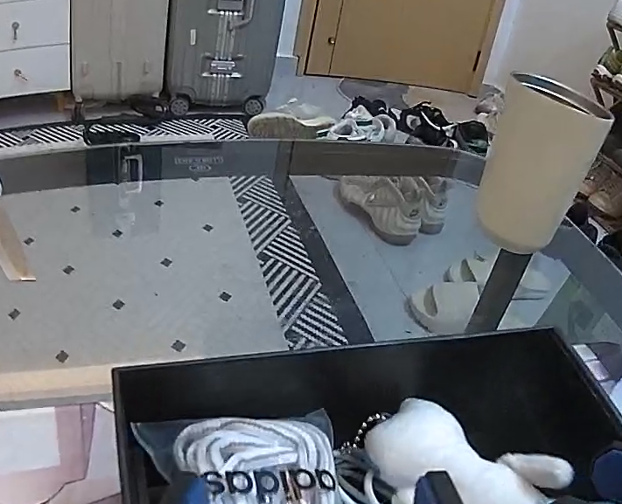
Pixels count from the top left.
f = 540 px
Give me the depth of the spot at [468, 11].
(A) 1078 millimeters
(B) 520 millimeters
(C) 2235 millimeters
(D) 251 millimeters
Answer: (C) 2235 millimeters
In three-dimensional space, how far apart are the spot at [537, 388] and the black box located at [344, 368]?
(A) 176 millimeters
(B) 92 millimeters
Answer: (B) 92 millimeters
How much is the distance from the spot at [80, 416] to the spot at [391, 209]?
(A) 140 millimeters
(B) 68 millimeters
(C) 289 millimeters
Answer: (C) 289 millimeters
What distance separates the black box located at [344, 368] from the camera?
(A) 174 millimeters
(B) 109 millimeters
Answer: (A) 174 millimeters
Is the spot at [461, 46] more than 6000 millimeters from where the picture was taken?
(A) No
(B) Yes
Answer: (A) No
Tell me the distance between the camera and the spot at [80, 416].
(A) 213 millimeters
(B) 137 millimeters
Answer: (A) 213 millimeters
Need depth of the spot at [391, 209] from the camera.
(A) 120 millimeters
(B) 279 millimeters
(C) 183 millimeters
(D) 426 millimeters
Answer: (D) 426 millimeters
